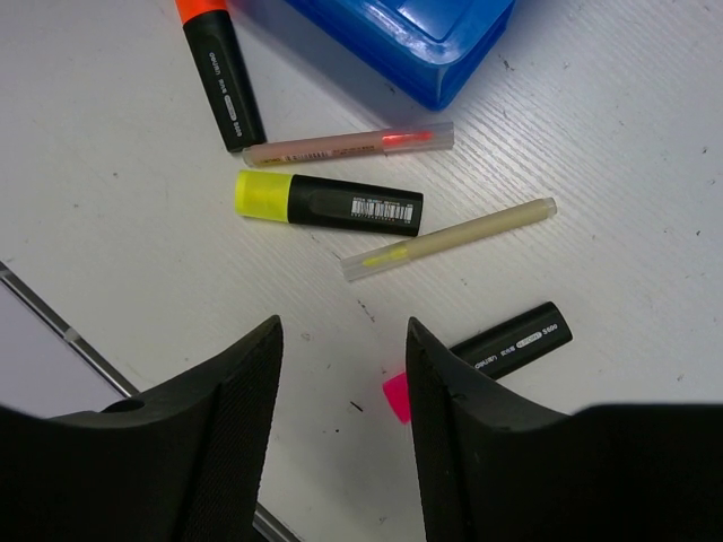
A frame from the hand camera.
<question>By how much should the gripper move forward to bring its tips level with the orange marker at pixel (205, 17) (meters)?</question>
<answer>0.180</answer>
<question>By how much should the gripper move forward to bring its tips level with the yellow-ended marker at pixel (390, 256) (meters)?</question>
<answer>0.086</answer>
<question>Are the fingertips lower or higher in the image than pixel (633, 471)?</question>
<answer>higher</answer>
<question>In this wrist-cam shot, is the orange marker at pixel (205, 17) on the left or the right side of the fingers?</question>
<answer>left</answer>
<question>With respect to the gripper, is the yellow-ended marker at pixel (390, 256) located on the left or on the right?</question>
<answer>right</answer>
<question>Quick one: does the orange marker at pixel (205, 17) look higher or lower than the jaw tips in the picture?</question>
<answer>higher</answer>
